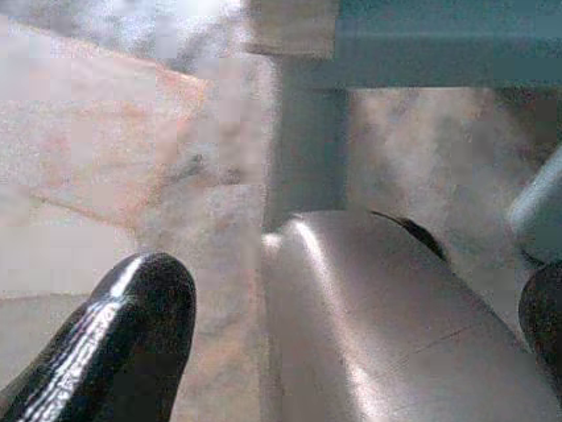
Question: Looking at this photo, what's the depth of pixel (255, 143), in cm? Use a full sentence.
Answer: The z-distance from the camera to pixel (255, 143) is 65.1 centimetres.

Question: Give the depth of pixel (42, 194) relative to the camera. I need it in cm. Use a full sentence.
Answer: From the lens, pixel (42, 194) is about 63.2 centimetres away.

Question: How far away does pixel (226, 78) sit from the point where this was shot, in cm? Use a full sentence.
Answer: The distance between the camera and pixel (226, 78) comes out to 70.4 centimetres.

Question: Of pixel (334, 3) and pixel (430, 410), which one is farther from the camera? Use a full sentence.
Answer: Of the two, pixel (430, 410) and pixel (334, 3), the farther is pixel (334, 3).

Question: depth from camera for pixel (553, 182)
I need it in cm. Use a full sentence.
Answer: The camera is separated from pixel (553, 182) by 49.6 centimetres.

